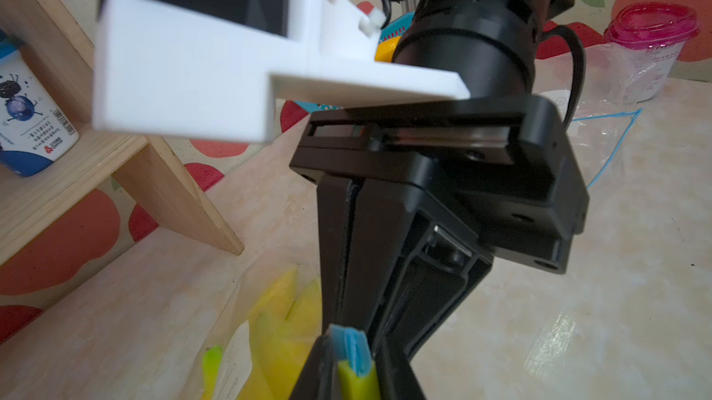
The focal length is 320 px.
Straight-line range from the fingertips to the yellow slider seen at <359, 399>: 1.0 inches.
Aiming the tool tip at the blue zip track seen at <355, 341> without moving forward requires 0.0 inches left and 0.7 inches up.
